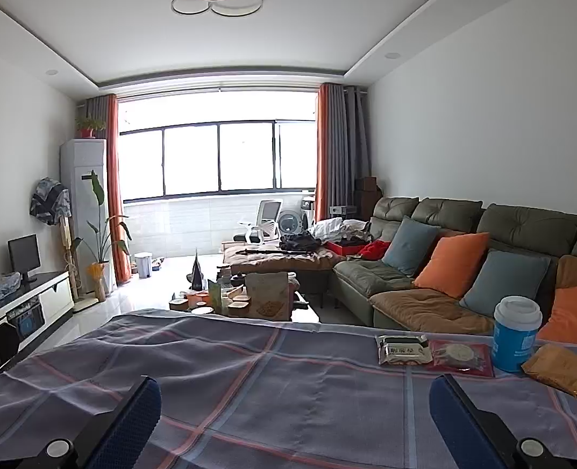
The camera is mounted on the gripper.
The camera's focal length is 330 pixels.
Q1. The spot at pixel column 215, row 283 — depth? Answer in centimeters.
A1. Depth: 126.4 cm.

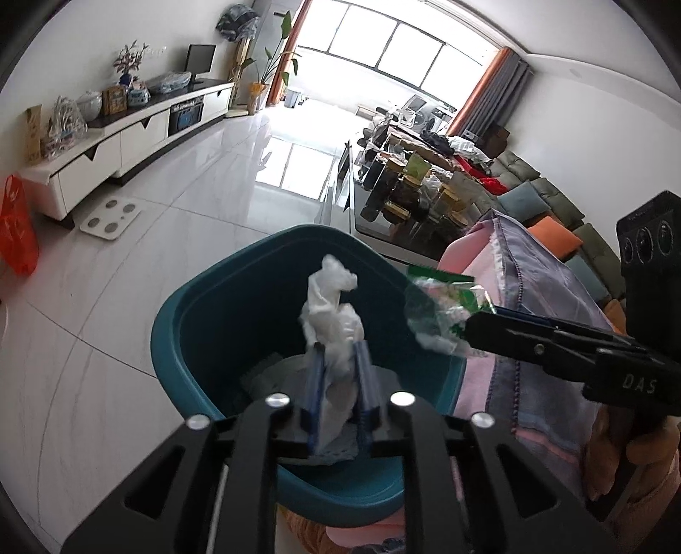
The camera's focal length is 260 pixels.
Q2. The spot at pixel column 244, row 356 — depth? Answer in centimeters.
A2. Depth: 25.9 cm.

